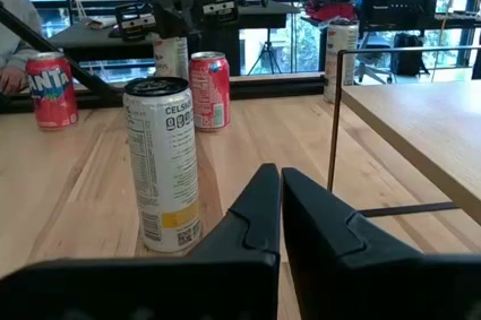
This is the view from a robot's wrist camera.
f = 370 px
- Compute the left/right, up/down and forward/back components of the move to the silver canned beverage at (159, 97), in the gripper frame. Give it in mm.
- The gripper should go 84 millimetres to the left, 31 millimetres down and 177 millimetres forward.
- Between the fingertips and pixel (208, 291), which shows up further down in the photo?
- Pixel (208, 291) is further down in the photo.
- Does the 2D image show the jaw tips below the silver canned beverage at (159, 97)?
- Yes.
